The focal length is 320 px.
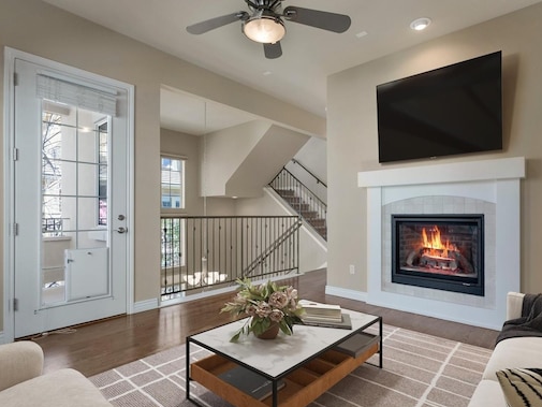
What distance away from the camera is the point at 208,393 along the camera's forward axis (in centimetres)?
191

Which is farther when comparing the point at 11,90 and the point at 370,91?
the point at 370,91

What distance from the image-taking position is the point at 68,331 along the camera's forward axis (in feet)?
10.0

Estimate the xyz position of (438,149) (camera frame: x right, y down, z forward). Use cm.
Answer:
(180, -57, 329)

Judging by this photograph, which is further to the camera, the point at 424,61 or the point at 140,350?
the point at 424,61

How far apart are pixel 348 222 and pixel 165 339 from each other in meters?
2.54

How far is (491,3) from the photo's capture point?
2813 millimetres

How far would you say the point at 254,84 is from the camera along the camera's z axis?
4.85 meters

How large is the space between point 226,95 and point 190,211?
12.8ft

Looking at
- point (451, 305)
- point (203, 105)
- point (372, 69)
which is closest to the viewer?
point (451, 305)

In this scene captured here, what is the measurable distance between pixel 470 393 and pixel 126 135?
12.5 feet

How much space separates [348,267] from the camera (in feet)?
13.4

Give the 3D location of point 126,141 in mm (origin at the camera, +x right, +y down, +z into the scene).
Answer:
(-1569, -675, 3575)

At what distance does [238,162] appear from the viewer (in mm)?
6932

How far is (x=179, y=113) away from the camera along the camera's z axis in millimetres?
6261

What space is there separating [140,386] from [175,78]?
338cm

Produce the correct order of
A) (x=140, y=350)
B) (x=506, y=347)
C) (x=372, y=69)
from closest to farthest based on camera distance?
1. (x=506, y=347)
2. (x=140, y=350)
3. (x=372, y=69)

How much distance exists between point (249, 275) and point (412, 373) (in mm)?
5754

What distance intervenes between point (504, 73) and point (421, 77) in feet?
2.52

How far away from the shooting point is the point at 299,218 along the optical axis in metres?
6.51

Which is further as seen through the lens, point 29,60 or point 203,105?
point 203,105

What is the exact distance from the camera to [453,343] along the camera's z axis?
2.57 metres

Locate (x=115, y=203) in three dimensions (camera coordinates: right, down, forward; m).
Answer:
(-1.65, 0.00, 3.48)
